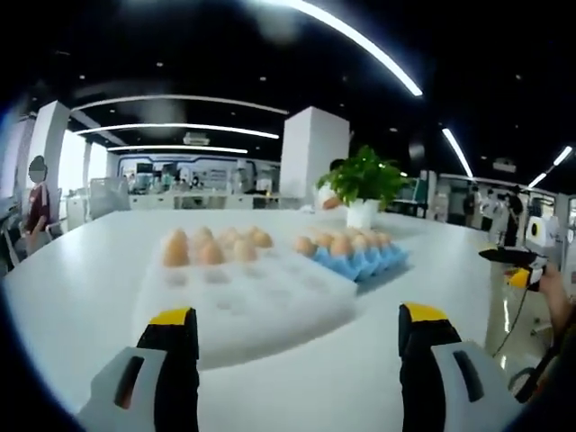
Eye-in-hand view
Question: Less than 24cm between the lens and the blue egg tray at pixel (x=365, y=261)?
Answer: no

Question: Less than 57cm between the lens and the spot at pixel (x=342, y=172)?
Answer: no

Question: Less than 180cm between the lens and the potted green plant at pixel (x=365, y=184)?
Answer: yes

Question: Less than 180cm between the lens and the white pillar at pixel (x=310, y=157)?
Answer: no

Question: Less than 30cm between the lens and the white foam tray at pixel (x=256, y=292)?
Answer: yes

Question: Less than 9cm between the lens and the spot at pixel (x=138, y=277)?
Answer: no

